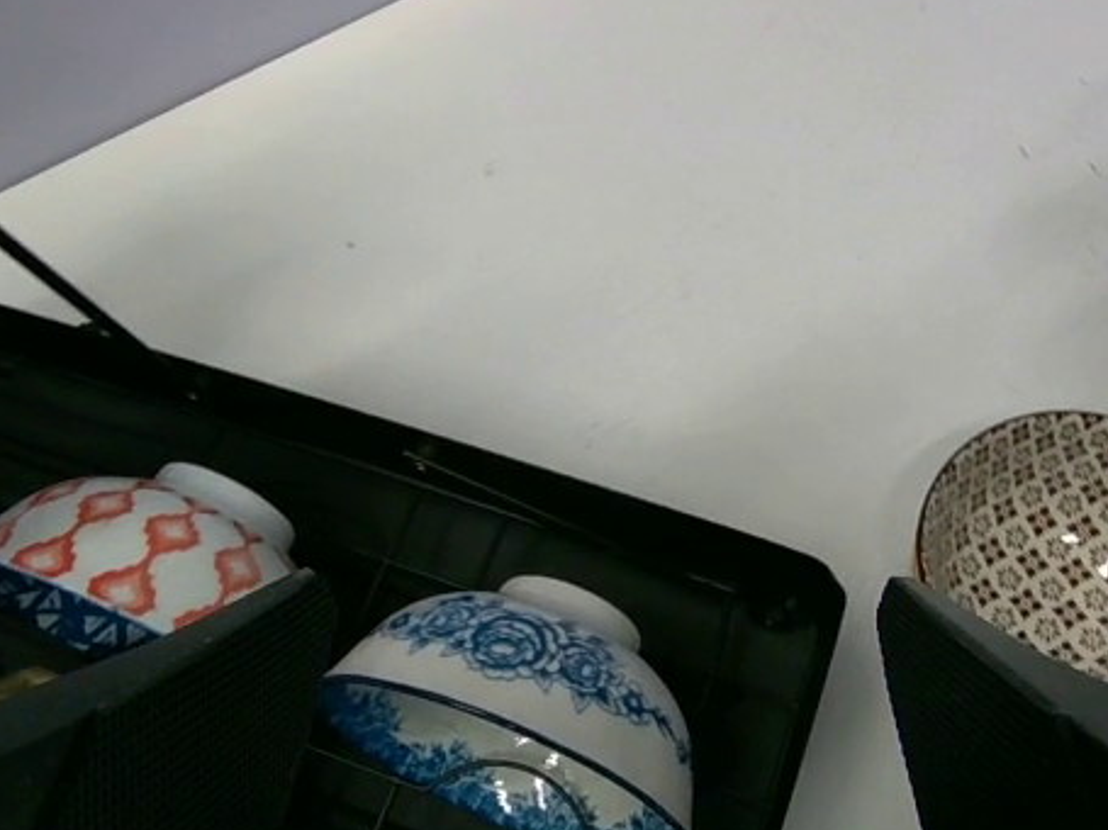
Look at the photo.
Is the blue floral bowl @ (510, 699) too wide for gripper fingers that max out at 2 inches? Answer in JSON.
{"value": true}
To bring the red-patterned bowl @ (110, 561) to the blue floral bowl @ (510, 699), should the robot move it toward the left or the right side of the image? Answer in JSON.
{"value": "right"}
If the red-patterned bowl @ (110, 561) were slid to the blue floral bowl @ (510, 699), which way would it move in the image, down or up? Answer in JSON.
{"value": "down"}
